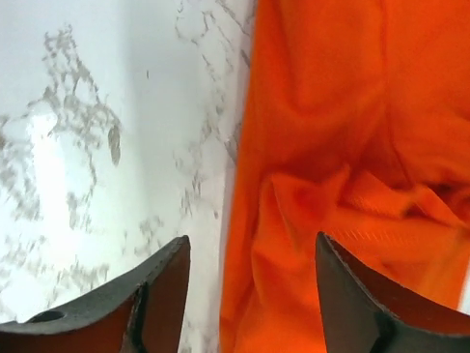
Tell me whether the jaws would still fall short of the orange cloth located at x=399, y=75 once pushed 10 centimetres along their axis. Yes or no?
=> No.
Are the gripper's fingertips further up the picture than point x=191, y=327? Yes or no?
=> Yes.
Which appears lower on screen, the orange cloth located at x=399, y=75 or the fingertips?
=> The fingertips.
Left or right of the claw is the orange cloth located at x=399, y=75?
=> Right.
